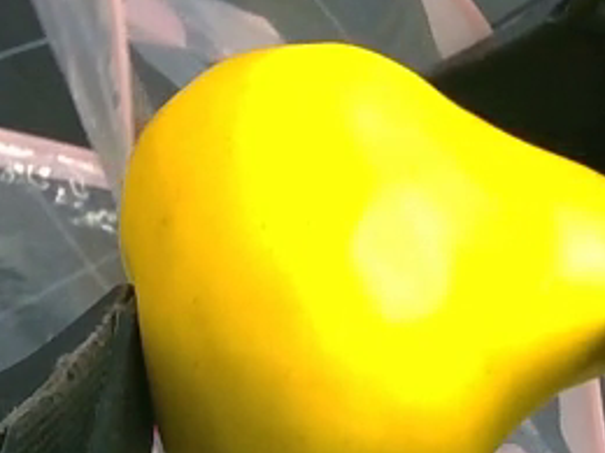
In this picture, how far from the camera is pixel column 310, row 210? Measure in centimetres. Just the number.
12.0
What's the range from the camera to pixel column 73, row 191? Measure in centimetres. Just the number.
41.9
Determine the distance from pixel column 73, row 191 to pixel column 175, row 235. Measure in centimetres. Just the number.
30.5
